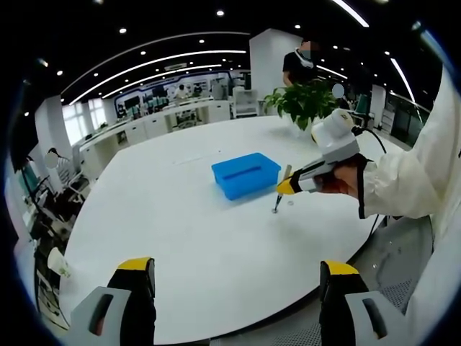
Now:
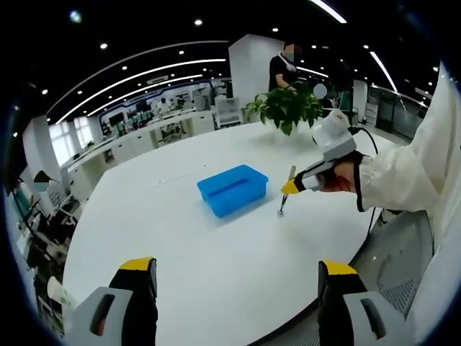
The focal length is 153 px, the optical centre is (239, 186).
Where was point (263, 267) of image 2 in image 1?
[269, 251]
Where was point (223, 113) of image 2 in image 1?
[240, 104]
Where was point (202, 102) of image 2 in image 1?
[220, 92]
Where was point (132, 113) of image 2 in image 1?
[148, 97]
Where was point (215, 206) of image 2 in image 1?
[227, 189]
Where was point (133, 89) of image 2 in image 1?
[150, 74]
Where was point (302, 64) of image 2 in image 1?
[323, 63]
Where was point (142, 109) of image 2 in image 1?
[158, 95]
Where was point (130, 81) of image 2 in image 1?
[148, 66]
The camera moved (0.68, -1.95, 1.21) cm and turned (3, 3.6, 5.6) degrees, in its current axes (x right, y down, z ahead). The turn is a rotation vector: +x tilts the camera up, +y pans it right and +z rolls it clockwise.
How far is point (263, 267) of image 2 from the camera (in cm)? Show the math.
Same point in image 1: (269, 251)
Lens distortion: too large to triangulate
Estimated depth ≈ 25.4 cm
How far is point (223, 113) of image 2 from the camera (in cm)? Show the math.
Same point in image 1: (240, 104)
Lens distortion: too large to triangulate
Estimated depth ≈ 254.3 cm
